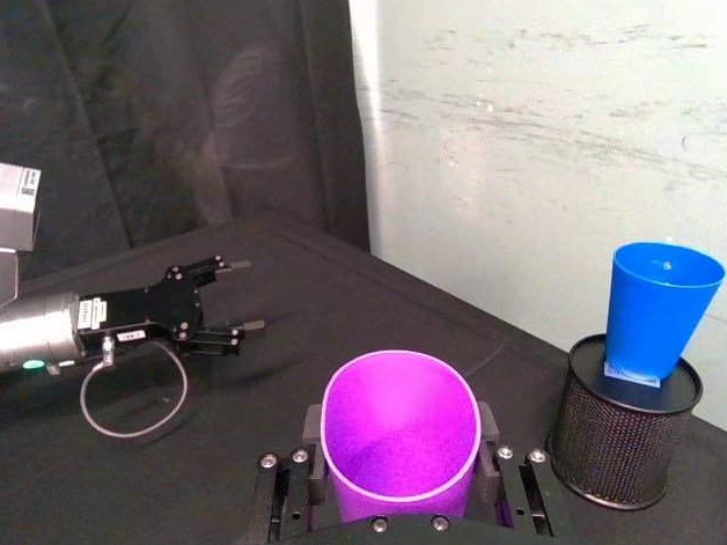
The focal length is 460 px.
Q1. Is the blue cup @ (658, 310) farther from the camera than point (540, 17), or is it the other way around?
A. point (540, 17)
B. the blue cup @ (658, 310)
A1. A

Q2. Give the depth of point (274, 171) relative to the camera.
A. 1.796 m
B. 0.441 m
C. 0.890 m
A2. C

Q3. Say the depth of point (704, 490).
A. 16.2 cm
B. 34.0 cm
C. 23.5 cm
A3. B

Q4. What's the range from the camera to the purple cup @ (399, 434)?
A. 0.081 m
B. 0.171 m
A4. B

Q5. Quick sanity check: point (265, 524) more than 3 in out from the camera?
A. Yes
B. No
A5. A

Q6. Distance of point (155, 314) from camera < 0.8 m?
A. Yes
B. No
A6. A

